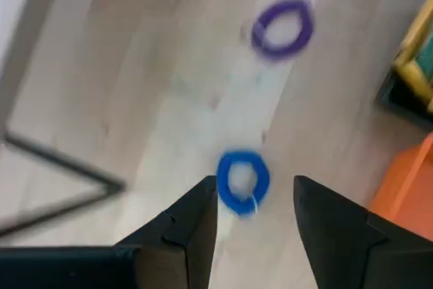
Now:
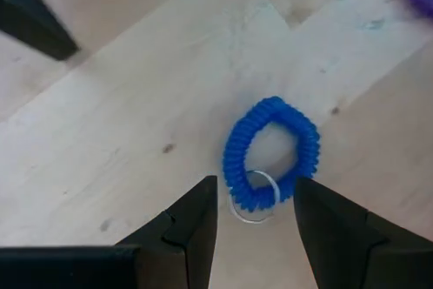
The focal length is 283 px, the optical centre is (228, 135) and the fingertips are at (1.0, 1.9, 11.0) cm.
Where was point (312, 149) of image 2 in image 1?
[263, 169]
